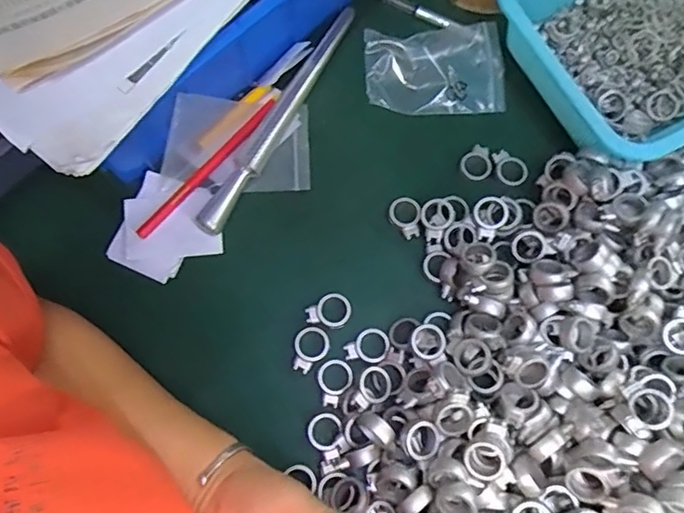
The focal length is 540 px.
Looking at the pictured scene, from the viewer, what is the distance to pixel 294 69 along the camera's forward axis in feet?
1.543

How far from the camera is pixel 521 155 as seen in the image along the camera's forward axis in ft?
1.565

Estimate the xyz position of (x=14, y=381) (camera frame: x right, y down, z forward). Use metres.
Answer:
(-0.142, 0.054, 0.235)

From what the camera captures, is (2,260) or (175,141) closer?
(2,260)

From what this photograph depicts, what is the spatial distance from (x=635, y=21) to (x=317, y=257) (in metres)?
0.354

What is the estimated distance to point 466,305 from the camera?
413 mm

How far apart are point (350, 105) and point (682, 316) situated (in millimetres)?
306

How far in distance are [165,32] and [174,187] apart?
0.121m

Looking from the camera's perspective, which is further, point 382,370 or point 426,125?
point 426,125

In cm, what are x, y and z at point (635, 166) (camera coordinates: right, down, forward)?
(22.9, -7.0, 42.5)

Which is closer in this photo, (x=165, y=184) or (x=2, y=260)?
(x=2, y=260)

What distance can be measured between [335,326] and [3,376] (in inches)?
9.17

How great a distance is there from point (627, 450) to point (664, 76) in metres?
0.328

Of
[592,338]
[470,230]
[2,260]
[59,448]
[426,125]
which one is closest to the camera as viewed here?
[59,448]

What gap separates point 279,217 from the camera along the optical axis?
45.1 centimetres

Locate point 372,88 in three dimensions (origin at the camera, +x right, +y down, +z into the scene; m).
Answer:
(0.027, -0.148, 0.479)

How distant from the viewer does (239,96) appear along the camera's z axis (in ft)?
1.599

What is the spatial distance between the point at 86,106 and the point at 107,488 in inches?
10.14

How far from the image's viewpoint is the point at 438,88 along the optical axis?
47.6cm

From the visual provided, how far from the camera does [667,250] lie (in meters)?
0.421

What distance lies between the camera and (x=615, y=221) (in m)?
0.420

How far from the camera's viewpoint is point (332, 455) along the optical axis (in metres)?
0.387

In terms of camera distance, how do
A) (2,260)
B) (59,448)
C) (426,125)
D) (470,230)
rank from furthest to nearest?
1. (426,125)
2. (470,230)
3. (2,260)
4. (59,448)
